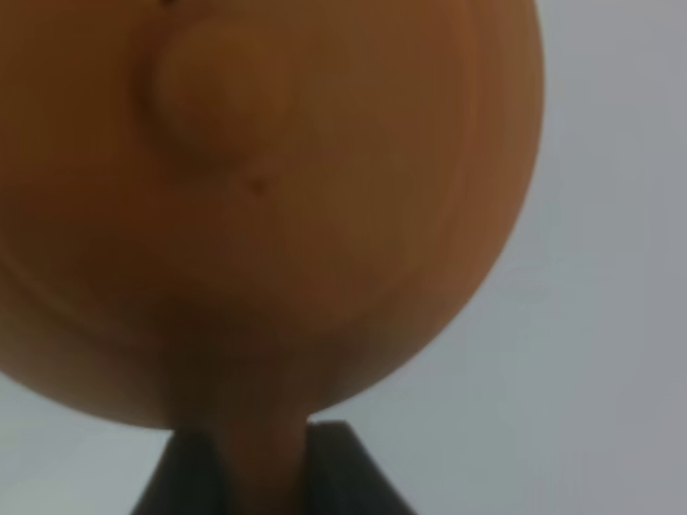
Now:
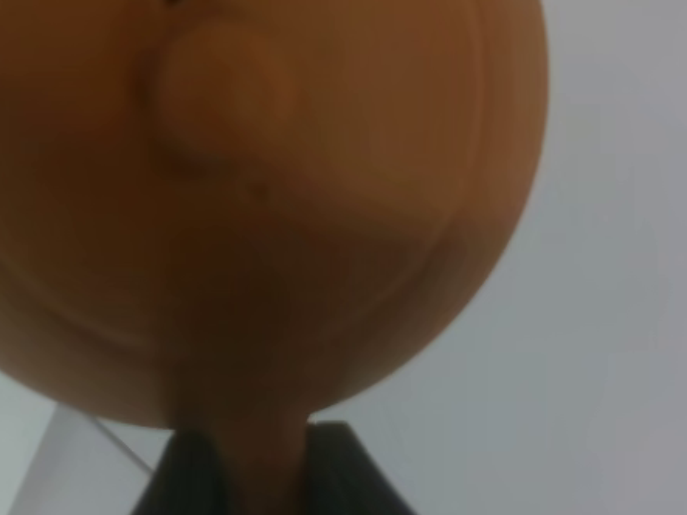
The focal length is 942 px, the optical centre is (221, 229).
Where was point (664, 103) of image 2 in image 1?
out of view
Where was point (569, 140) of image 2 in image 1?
[652, 131]
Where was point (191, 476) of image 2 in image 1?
on the gripper
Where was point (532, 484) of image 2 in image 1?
[679, 497]
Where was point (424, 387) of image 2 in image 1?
[546, 408]
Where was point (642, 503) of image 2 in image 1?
out of view
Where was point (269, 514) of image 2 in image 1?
moved
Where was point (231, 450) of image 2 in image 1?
on the gripper
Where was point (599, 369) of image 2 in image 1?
out of view
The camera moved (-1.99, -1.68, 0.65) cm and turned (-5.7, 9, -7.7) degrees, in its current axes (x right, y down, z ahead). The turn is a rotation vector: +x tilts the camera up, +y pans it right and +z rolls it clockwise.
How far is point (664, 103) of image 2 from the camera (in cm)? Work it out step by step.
Same point in image 1: out of view, so can't triangulate
Depth by eye ≈ 28.8 cm
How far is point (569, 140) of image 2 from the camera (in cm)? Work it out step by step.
Same point in image 1: (652, 131)
Lens distortion: small
With the camera's turn undone = (652, 131) rotated by (5.7, -9, 7.7) degrees = (503, 90)
Parallax in x = 503 − 569 = -66 px
Pixels from centre = 503 − 221 = 282 px
Depth = (focal length × move right − pixels from centre × move ahead) / parallax = (942 × (-1.99) − 282 × 0.65) / (-66) = (-1874.58 − 183.3) / (-66) = -2057.88 / (-66) = 31.2 cm
